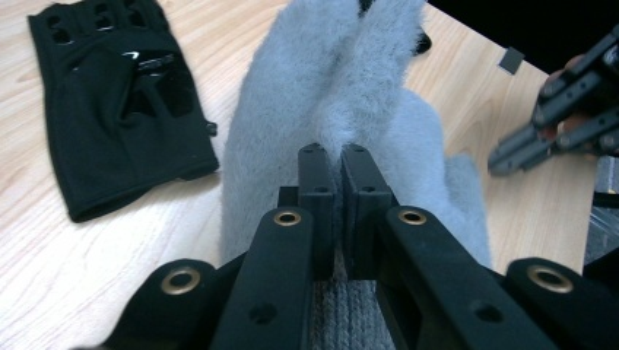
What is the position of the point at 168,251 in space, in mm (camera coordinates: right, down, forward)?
(-85, 46, 191)

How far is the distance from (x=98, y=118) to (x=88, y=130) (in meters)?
0.010

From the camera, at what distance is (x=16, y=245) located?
176 mm

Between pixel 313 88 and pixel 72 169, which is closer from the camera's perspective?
pixel 313 88

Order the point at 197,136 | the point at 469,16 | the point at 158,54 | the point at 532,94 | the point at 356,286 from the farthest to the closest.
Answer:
the point at 469,16, the point at 532,94, the point at 158,54, the point at 197,136, the point at 356,286

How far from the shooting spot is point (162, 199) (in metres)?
0.205

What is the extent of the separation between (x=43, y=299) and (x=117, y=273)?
0.036 m

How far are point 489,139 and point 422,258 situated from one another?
0.283m

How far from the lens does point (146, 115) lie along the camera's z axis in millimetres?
218

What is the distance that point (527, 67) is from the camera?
37.0 cm

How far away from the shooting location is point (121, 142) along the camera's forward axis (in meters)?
0.204

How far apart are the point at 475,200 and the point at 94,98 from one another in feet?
0.923

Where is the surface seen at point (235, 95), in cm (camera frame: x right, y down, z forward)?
(-6.0, -6.5, 25.8)

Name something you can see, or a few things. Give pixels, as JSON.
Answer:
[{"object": "grey fleece mitten", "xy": [329, 80]}]

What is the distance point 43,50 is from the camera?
229mm

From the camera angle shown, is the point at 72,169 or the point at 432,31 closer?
the point at 72,169

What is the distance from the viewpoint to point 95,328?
0.165m

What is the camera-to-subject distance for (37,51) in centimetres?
22.9
